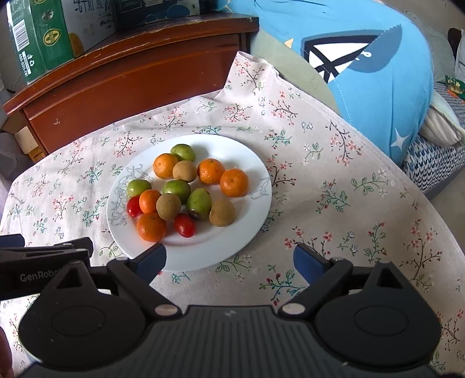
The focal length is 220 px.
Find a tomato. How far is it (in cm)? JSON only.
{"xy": [184, 225], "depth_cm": 21.9}
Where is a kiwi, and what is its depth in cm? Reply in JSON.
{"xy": [221, 213], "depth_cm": 22.2}
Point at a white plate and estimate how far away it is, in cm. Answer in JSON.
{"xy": [212, 244], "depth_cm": 21.6}
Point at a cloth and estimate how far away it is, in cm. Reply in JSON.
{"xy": [343, 198], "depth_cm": 24.1}
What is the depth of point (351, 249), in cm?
21.0
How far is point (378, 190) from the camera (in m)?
0.198
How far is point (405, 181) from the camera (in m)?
0.170
